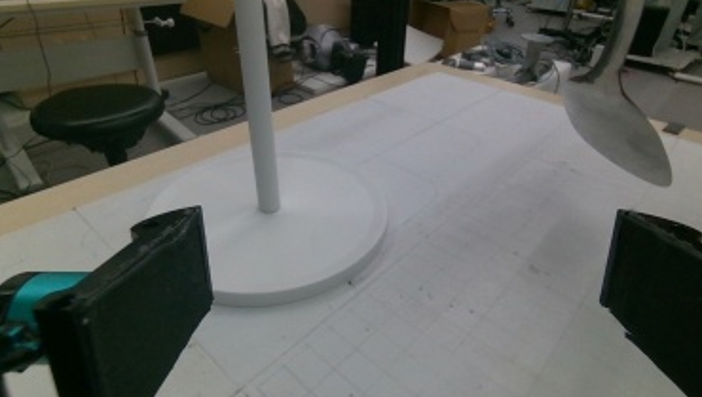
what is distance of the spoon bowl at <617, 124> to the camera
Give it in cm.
27.9cm.
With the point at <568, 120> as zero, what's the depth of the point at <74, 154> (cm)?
120.8cm.
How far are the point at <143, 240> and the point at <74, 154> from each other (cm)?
206.4cm.
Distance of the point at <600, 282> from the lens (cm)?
30.8cm.
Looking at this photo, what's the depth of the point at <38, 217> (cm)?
37.3cm.
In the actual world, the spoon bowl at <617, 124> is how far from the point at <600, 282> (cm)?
11.9cm.
